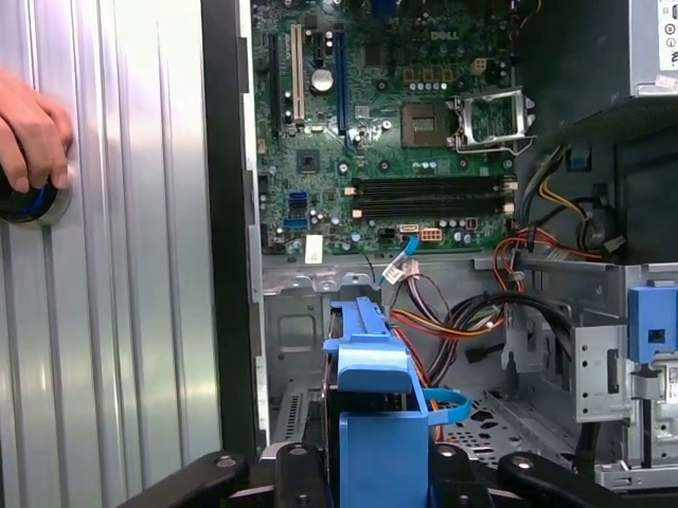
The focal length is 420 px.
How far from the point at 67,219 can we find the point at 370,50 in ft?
1.089

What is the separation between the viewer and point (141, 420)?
16.22 inches

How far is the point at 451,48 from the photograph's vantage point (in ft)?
1.289

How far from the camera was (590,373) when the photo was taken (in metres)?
0.258

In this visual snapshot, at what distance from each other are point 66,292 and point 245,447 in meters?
0.279

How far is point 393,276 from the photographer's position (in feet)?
1.247

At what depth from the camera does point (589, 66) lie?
29.5cm

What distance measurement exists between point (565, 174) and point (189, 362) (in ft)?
1.362

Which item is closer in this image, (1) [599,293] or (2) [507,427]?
(1) [599,293]

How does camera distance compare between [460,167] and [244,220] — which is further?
[460,167]

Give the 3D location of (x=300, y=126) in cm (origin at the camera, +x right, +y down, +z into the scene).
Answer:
(-3.6, -12.4, 38.9)

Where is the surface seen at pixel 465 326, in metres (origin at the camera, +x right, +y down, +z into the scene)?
(0.109, 0.058, 0.359)

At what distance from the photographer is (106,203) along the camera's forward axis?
0.403 metres

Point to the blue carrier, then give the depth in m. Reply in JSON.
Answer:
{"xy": [371, 372], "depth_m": 0.105}

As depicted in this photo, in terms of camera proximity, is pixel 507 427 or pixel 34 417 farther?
pixel 34 417

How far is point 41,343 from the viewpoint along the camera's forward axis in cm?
40.3

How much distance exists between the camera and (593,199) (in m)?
0.411

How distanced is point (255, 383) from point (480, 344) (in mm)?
257
